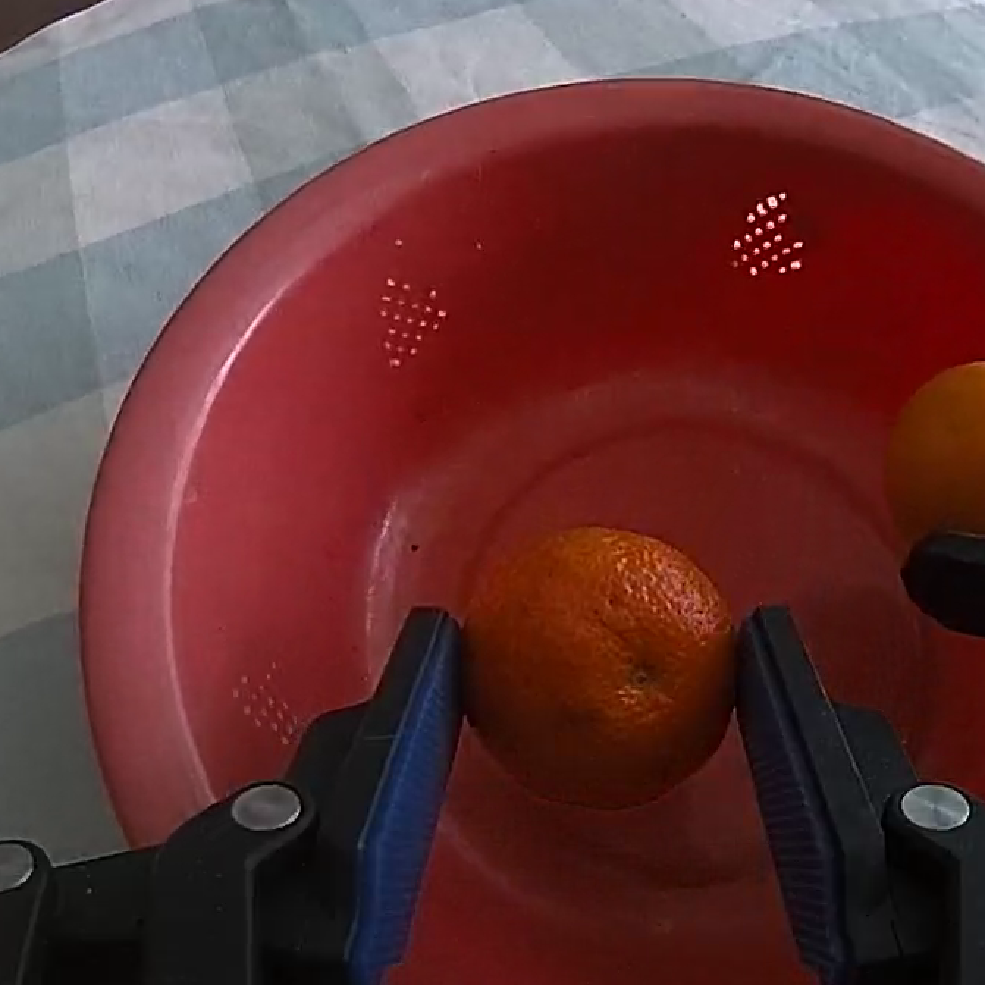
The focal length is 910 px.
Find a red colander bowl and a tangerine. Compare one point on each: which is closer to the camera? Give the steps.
Red colander bowl: at (662, 309), depth ≈ 19.8 cm
Tangerine: at (596, 640), depth ≈ 11.2 cm
Depths: 11.2 < 19.8
Answer: tangerine
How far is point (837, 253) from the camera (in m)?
0.191
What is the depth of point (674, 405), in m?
0.200
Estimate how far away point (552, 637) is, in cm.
11.2
